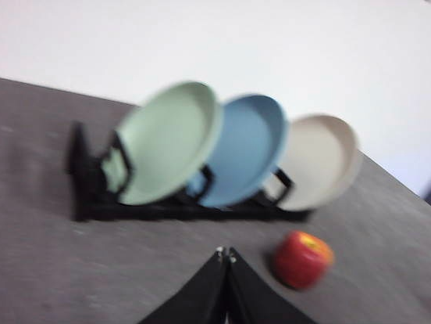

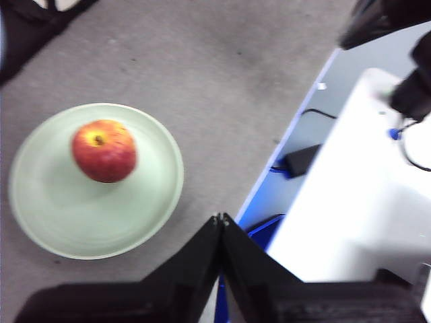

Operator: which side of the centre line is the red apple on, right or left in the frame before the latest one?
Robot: right
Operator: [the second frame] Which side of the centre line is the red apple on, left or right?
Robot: left
